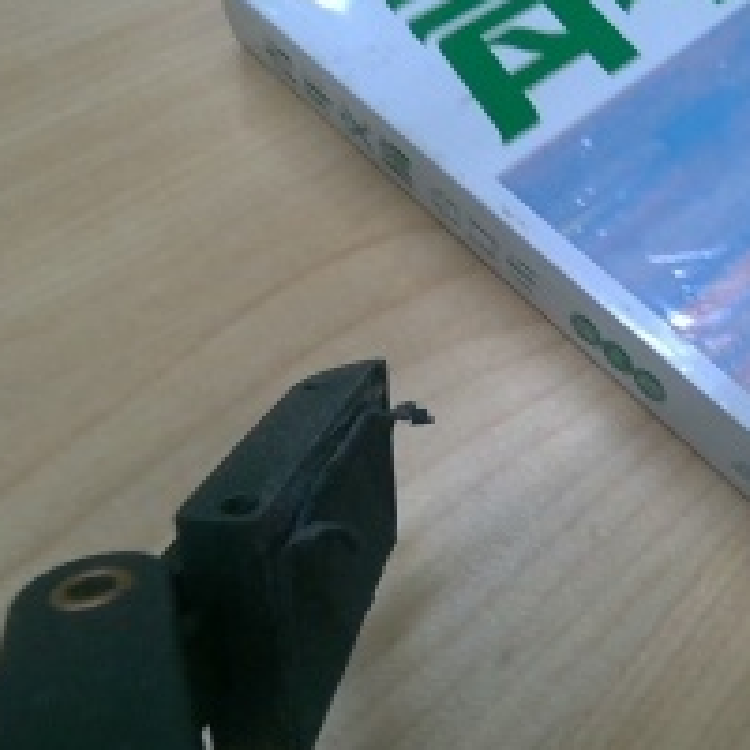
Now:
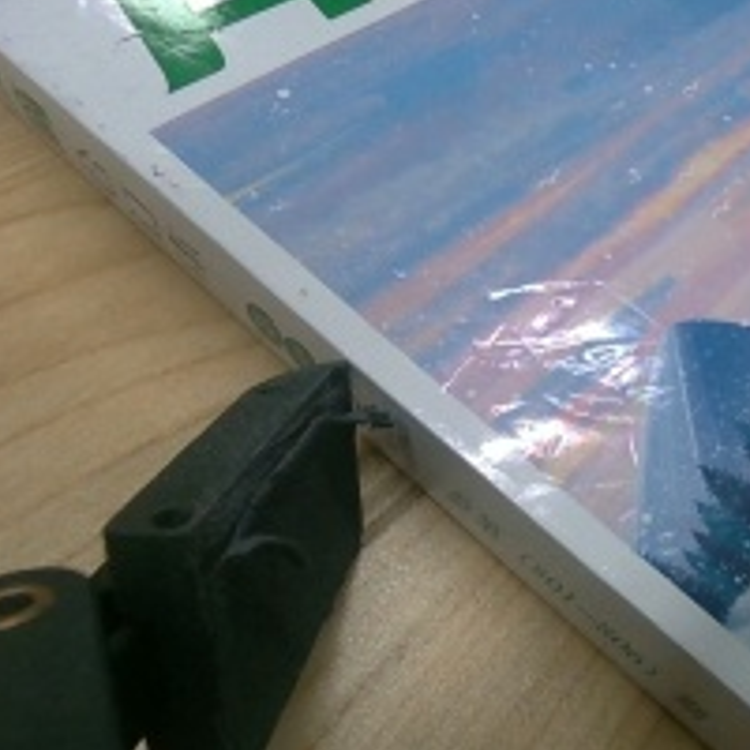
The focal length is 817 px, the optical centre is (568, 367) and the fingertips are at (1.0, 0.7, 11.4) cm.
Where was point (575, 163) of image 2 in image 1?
out of view
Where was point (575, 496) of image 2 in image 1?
out of view
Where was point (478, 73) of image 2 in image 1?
[731, 117]
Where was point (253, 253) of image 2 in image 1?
[585, 276]
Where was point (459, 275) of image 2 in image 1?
[738, 293]
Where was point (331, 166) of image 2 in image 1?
[631, 204]
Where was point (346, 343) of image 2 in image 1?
[662, 347]
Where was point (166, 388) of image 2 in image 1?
[506, 376]
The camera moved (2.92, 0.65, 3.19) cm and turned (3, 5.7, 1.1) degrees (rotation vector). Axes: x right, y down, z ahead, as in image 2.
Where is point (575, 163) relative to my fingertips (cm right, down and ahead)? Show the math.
In image 1: out of view, so can't triangulate
Depth by eye: about 12.3 cm
Right of the camera = (x - centre x) * depth / focal length = (575 - 568) * 12.3 / 817 = 0.1 cm
Down from the camera = (y - centre y) * depth / focal length = (163 - 367) * 12.3 / 817 = -3.1 cm
From the fingertips = (right, down, depth) - fingertips = (0.1, -3.1, 12.3) - (1.0, 0.7, 11.4) = (-0.9, -3.8, 0.9) cm
Between the fingers? no
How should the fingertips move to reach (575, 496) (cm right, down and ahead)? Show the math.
In image 1: out of view, so can't triangulate
Depth by eye: about 9.6 cm
Right of the camera = (x - centre x) * depth / focal length = (575 - 568) * 9.6 / 817 = 0.1 cm
Down from the camera = (y - centre y) * depth / focal length = (496 - 367) * 9.6 / 817 = 1.5 cm
From the fingertips = (right, down, depth) - fingertips = (0.1, 1.5, 9.6) - (1.0, 0.7, 11.4) = (-0.9, 0.8, -1.8) cm
Between the fingers? yes
